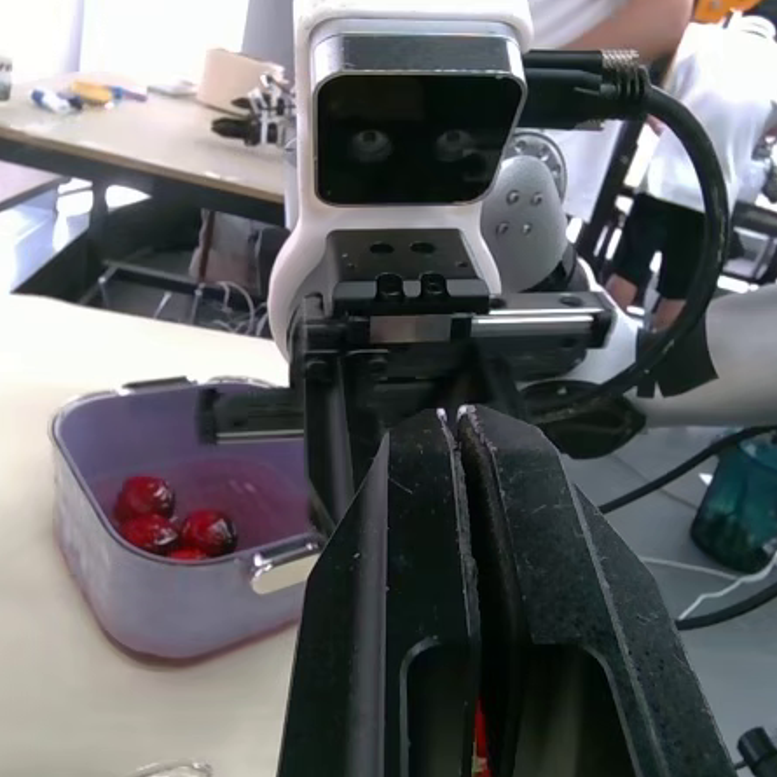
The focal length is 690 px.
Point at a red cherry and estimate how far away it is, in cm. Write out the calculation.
Pixel: (206, 528)
Opposite edges: (182, 533), (236, 533)
Size in the image = 236 - 182 = 54 px
Real size ≈ 2.8 cm
Distance from the camera = focal length * real size / size in the image = 690 * 2.8 / 54 = 35.8 cm
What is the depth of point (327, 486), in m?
0.136
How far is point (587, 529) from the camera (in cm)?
6.6
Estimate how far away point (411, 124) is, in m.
0.141
